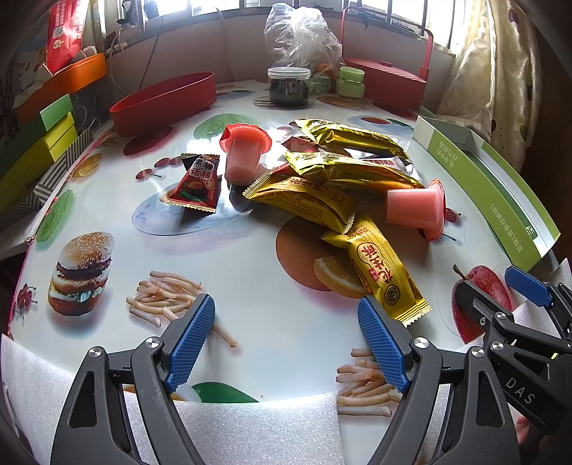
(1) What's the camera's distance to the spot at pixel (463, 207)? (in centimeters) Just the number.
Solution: 17.2
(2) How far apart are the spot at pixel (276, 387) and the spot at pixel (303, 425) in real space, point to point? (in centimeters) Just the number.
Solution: 2.5
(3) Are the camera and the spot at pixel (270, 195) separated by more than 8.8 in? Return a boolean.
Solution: false
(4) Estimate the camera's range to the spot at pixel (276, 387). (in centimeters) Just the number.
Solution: 9.4
